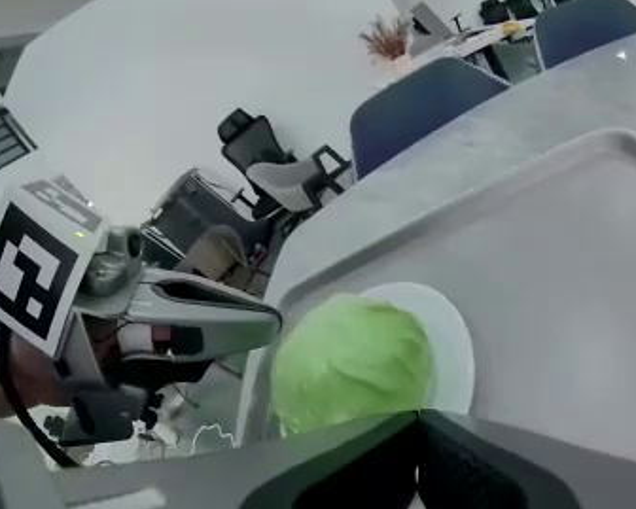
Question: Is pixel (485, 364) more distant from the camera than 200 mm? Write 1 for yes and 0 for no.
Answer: 0

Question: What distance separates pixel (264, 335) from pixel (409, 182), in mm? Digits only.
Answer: 290

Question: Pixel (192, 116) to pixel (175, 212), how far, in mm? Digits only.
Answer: 958

